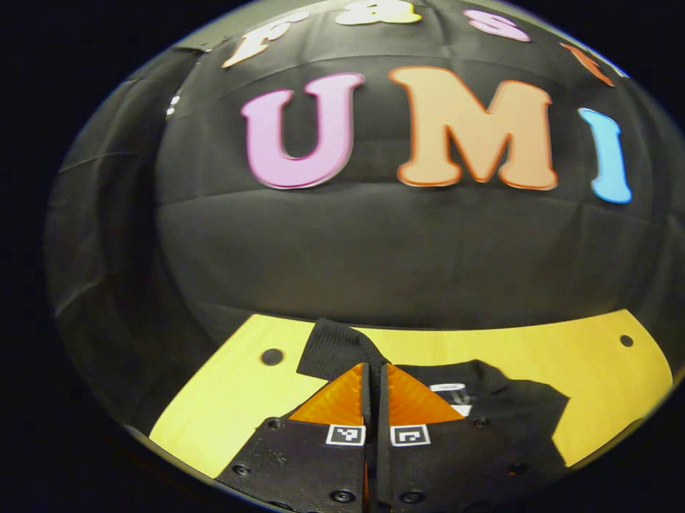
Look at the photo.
> What is the direct line distance between the surface at (295, 246) and the surface at (287, 100)?
(a) 68.5 cm
(b) 39.2 cm
(b) 39.2 cm
> Please identify which of the surface at (427, 231) and the surface at (295, 246) is nearest the camera.
(a) the surface at (295, 246)
(b) the surface at (427, 231)
(b) the surface at (427, 231)
> farther from camera: the surface at (287, 100) than the surface at (521, 167)?
(a) Yes
(b) No
(a) Yes
> What's the range from the camera to the surface at (327, 235)?
(a) 46.0 cm
(b) 4.3 cm
(c) 20.9 cm
(d) 9.5 cm
(a) 46.0 cm
> does the surface at (489, 298) exceed 20 cm in distance from the camera
(a) No
(b) Yes
(b) Yes
> Work out how far the surface at (338, 258) is from the camera's viewpoint.
(a) 90.7 cm
(b) 47.2 cm
(b) 47.2 cm
